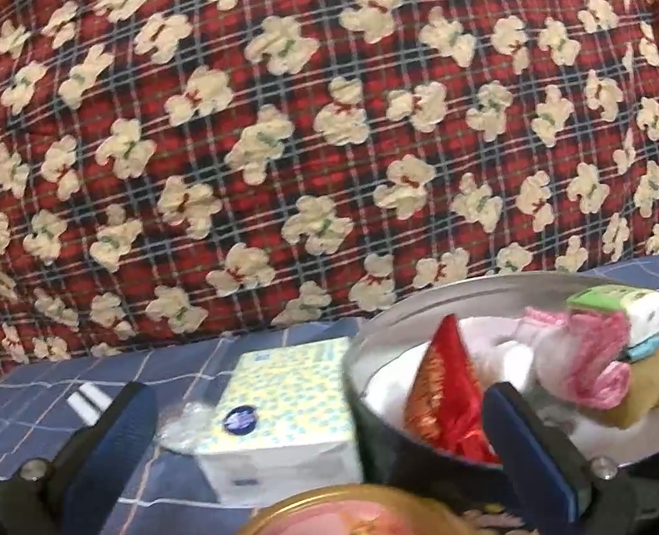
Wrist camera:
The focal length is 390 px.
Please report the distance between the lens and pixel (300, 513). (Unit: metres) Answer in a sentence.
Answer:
The distance between the lens and pixel (300, 513) is 0.14 metres.
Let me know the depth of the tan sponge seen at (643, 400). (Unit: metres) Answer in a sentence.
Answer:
The estimated depth of the tan sponge seen at (643, 400) from the camera is 0.18 metres.
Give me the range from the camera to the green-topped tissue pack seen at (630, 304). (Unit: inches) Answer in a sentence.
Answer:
The distance between the lens and the green-topped tissue pack seen at (630, 304) is 8 inches.
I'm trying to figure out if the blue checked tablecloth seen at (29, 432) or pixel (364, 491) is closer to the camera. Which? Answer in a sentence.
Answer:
Looking at the blue checked tablecloth seen at (29, 432) and pixel (364, 491), the camera sits closer to pixel (364, 491).
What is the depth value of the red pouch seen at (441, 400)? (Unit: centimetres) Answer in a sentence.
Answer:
In this image, the depth of the red pouch seen at (441, 400) is roughly 20 centimetres.
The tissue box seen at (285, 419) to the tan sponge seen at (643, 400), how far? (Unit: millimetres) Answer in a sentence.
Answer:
The tissue box seen at (285, 419) and the tan sponge seen at (643, 400) are 235 millimetres apart.
